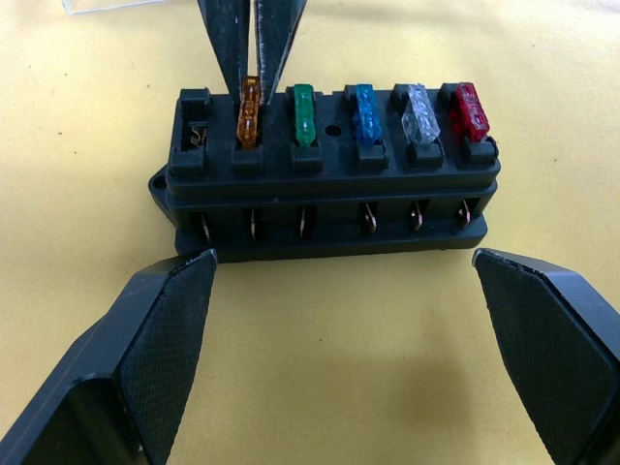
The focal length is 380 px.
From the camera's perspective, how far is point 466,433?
0.307 ft

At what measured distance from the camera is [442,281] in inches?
4.61

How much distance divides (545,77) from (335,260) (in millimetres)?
139

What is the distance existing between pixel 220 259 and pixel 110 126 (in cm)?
7.7

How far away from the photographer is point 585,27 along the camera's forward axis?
197mm

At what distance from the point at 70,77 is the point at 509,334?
0.184 meters

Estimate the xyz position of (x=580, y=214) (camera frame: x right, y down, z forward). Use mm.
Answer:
(95, -5, 132)

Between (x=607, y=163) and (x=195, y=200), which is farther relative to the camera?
(x=607, y=163)

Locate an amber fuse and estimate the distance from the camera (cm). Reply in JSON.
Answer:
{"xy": [247, 123], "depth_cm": 9.8}

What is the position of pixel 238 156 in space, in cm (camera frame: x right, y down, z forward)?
(-1.8, -1.8, 9.7)

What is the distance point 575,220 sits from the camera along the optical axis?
0.131 metres

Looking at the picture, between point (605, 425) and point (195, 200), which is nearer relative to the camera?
point (605, 425)

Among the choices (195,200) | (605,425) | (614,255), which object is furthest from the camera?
(614,255)

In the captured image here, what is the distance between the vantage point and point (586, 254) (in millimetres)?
124

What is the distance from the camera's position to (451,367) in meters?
0.102

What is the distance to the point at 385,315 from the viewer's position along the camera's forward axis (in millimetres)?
110

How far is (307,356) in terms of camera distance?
0.337 ft

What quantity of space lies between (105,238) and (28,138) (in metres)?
0.058
